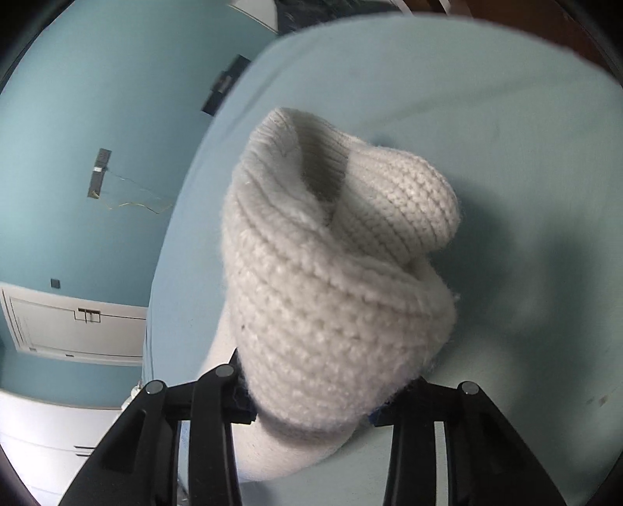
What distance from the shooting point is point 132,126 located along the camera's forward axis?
114.7cm

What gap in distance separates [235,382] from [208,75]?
6.593 feet

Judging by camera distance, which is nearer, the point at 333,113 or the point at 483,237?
the point at 483,237

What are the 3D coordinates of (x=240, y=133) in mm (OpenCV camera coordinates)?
(-184, -313, 504)

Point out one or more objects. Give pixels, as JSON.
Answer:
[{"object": "bed", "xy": [487, 117]}, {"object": "sock", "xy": [331, 273]}]

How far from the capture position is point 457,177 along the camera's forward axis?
0.17 metres

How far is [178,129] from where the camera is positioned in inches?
54.37

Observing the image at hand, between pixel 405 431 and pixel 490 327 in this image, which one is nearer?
pixel 405 431

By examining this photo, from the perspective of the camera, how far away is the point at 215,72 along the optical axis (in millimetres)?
1261

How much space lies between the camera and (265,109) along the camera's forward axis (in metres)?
0.44

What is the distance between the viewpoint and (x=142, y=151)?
130.3 centimetres

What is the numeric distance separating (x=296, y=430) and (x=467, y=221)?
179 mm

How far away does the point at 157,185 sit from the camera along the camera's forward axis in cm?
151.3

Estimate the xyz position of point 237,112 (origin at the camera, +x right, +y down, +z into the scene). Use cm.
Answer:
(-22.6, -43.2, 56.9)

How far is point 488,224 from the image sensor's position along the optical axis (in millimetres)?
147

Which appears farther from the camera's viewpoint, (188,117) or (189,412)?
(188,117)

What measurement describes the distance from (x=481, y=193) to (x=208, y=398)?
0.22 meters

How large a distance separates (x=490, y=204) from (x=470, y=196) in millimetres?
19
